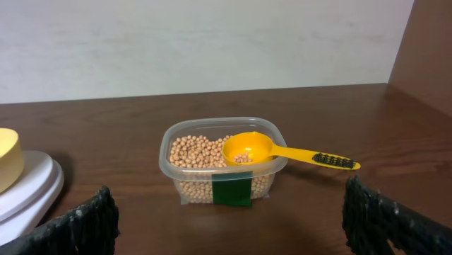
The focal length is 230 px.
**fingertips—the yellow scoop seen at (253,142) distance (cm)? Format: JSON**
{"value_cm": 21.8}

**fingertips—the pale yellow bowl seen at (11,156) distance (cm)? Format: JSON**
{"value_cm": 30.6}

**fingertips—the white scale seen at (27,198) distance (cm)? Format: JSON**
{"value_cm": 29.0}

